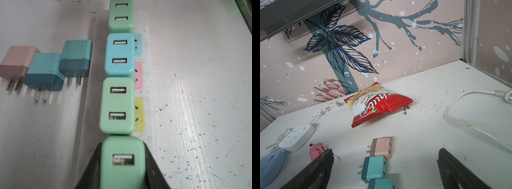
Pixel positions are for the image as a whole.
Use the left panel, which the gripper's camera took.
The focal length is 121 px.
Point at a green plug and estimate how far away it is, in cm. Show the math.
Pixel: (122, 162)
Opposite edges: (100, 162), (145, 162)
Size in pixels = 145 − 100 = 45 px
Actual size ≈ 2.6 cm
Depth = focal length × actual size ÷ size in pixels = 121 × 2.6 ÷ 45 = 7.0 cm
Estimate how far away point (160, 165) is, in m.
0.138
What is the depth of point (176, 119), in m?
0.155
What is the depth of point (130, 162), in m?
0.071
